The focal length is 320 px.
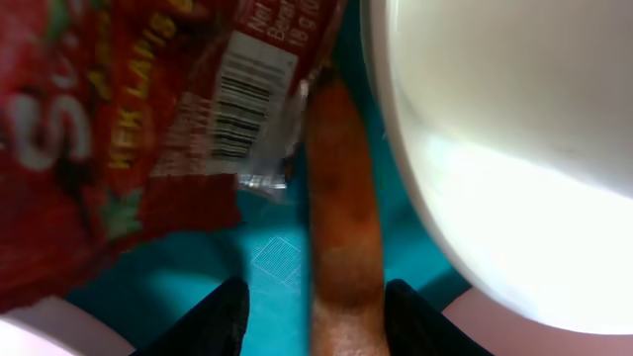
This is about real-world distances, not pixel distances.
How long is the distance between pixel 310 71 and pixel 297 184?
30 millimetres

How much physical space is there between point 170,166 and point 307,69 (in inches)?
1.52

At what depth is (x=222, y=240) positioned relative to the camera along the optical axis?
0.093 m

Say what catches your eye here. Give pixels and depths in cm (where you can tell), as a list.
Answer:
- small orange carrot-like stick (341, 199): 7.3 cm
- red shiny wrapper (100, 119)
- small white plate (495, 148)

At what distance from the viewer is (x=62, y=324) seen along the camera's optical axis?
0.082 metres

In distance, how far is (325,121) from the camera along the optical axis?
0.241 ft

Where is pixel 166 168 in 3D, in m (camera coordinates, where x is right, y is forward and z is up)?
(-0.030, 0.065, 0.002)

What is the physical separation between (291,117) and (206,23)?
0.028 metres

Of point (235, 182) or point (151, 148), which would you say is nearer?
point (151, 148)

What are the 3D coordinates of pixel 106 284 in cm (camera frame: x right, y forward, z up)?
(-6.2, 9.4, -3.1)

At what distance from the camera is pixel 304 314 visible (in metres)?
0.108

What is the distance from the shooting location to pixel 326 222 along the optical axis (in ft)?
0.244

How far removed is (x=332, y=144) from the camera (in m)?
0.073

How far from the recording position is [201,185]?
0.074 m

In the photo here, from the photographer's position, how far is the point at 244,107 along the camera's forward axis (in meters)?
0.076

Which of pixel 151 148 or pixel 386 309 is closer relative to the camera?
pixel 151 148

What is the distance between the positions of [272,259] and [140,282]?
40 mm

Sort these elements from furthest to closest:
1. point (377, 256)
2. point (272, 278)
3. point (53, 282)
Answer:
point (272, 278) → point (377, 256) → point (53, 282)
